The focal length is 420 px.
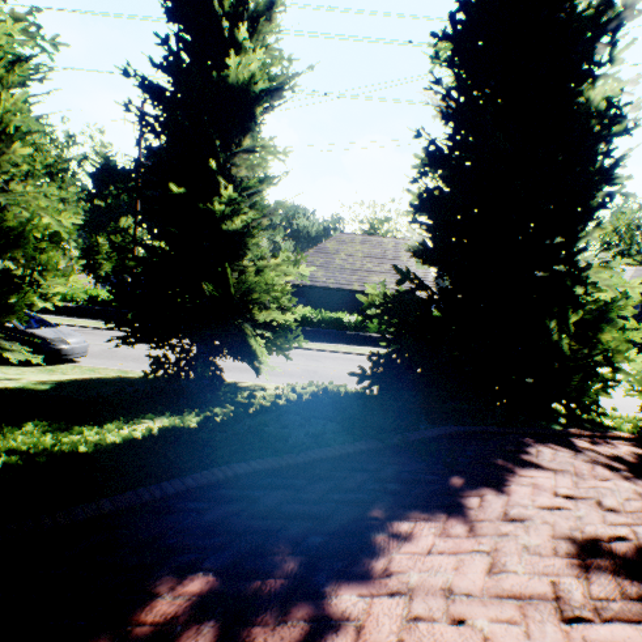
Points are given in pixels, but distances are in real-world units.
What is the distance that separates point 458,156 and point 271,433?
6.54 metres

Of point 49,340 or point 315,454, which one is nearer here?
point 315,454

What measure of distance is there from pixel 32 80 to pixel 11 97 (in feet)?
2.85

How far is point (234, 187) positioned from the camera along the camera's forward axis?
313 inches

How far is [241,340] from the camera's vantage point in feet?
24.9

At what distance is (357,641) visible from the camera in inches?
73.9

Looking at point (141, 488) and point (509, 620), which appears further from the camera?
point (141, 488)

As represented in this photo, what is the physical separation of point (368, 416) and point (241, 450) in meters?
1.61

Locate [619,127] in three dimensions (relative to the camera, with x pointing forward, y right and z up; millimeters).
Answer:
(6941, 4900, 3178)

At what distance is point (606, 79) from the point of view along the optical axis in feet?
21.2

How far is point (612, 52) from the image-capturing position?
6.42 meters

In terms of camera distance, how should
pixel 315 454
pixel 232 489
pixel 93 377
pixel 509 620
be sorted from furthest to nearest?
pixel 93 377, pixel 315 454, pixel 232 489, pixel 509 620

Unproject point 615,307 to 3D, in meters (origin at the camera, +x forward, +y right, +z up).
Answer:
(6.31, 4.42, 0.19)

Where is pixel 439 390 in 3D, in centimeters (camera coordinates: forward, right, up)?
(758, 216, -126)

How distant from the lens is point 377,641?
74.3 inches

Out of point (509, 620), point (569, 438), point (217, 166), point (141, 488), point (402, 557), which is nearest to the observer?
point (509, 620)

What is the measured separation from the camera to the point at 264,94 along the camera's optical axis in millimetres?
8134

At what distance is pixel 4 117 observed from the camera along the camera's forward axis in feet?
26.9

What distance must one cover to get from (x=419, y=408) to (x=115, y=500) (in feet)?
14.6

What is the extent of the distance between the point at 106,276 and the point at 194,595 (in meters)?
6.23

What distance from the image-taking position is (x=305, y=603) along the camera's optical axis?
2075mm

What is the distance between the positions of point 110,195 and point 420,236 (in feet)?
268

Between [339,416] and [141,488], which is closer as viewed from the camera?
[141,488]
